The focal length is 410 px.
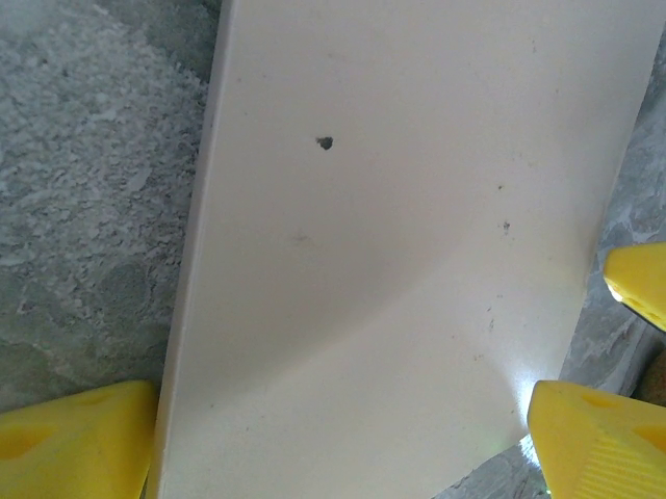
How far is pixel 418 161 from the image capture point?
11.8 centimetres

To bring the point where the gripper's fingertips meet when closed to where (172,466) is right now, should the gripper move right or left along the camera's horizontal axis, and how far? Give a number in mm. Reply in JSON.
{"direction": "left", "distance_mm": 39}

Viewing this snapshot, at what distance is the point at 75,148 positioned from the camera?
0.235ft

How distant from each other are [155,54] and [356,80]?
45 millimetres

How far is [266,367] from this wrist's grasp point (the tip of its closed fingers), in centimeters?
2.2

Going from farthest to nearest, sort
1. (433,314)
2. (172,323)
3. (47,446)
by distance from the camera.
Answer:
(433,314)
(172,323)
(47,446)

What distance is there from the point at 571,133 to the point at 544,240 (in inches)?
1.86

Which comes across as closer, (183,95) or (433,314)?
(183,95)

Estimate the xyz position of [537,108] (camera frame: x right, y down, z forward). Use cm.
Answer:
(7.4, -5.3, 15.1)

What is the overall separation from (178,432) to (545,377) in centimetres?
20.0

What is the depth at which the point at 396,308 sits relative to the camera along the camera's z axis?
0.127 meters

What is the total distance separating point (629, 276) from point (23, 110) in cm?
25.0

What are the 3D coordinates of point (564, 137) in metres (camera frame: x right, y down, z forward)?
(0.096, -0.047, 0.171)

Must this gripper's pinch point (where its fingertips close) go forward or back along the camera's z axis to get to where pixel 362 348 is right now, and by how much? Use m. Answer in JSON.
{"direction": "forward", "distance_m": 0.029}

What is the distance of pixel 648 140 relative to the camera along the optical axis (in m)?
0.260

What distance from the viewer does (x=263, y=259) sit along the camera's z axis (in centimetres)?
9.5

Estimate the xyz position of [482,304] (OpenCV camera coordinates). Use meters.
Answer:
(0.056, 0.021, 0.159)

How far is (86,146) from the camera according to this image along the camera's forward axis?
0.072 meters

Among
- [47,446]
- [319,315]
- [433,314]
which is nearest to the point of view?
[47,446]

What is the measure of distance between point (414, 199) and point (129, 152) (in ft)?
0.249

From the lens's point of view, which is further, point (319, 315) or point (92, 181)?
point (319, 315)

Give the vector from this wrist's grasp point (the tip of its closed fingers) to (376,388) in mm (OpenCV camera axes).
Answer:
(11, 9, 37)

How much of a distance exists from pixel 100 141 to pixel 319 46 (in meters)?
0.050

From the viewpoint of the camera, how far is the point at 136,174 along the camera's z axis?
0.079m

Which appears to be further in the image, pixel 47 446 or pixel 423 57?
pixel 423 57

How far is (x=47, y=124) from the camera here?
0.224 feet

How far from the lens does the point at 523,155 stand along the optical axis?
0.153 m
